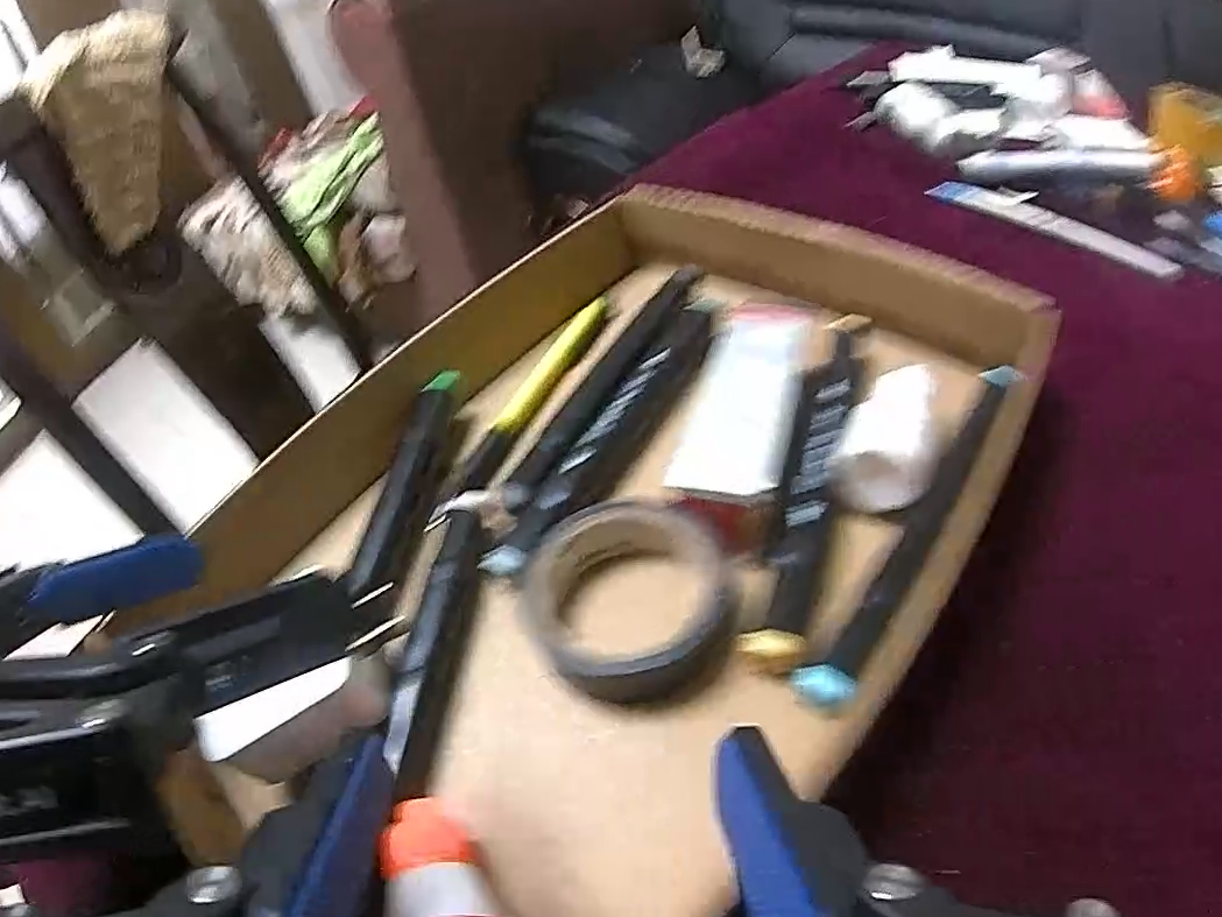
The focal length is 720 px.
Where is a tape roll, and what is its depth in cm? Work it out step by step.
Position in the image: (614, 531)
Edge pixels: (549, 658), (717, 539)
Size in the image = √((717 - 549)² + (658 - 539)²) = 206 px
Physical size ≈ 5.6 cm
Depth = focal length × physical size / size in the image = 720 × 5.6 / 206 = 19.6 cm
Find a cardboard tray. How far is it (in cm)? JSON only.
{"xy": [588, 805], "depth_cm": 17.6}
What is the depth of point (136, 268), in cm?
50.5
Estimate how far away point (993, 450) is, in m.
0.173
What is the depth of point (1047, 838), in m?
0.137
